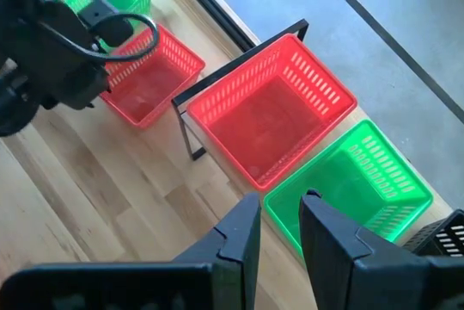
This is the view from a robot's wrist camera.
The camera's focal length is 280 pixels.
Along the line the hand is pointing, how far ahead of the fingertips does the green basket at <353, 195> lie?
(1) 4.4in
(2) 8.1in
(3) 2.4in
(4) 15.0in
(2) 8.1in
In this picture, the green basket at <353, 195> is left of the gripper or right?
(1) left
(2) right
(2) right
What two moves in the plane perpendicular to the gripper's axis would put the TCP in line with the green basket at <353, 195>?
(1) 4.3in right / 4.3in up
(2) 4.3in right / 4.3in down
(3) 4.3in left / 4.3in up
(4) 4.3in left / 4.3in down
(2) 4.3in right / 4.3in down
